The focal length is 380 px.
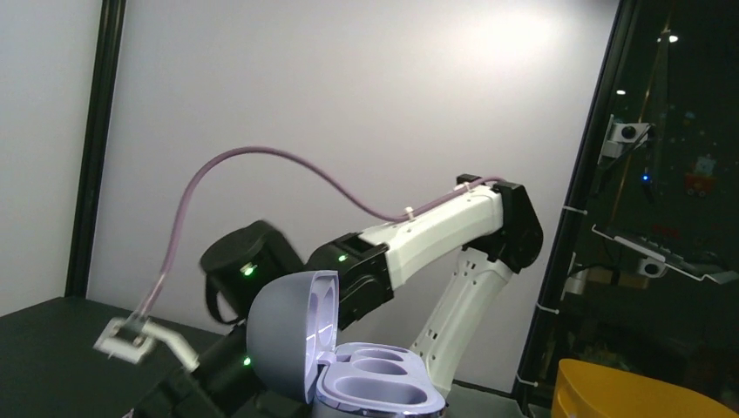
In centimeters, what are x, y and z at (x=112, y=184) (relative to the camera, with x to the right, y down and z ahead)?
(-57.3, -6.1, 82.9)

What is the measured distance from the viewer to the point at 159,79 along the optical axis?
79.6 centimetres

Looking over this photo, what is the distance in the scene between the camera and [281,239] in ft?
1.062

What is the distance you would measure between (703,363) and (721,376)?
0.045m

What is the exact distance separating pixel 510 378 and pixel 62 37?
43.82 inches

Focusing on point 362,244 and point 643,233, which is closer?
point 362,244

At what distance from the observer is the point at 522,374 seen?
0.773m

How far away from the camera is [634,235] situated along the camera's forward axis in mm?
661

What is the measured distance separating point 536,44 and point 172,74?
0.738m

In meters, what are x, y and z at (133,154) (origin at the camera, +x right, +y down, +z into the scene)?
(-0.519, -0.125, 0.817)

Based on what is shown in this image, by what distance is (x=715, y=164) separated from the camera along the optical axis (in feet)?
2.310

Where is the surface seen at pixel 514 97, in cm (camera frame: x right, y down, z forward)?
(27.4, -22.0, 73.0)

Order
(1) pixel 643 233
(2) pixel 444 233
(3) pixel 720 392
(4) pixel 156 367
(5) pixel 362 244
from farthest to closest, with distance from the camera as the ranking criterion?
(3) pixel 720 392 > (1) pixel 643 233 > (4) pixel 156 367 > (2) pixel 444 233 > (5) pixel 362 244

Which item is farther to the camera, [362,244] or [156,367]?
[156,367]

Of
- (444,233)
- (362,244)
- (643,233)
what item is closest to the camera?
(362,244)

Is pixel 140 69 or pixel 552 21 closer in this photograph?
pixel 552 21

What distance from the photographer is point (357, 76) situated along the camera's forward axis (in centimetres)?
75.4

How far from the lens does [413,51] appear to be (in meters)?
0.739

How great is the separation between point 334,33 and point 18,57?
1.795 feet

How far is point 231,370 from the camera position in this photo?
295mm

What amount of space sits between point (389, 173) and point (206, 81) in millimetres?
429

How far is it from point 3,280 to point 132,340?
637 millimetres

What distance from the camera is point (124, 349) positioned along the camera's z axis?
295 millimetres
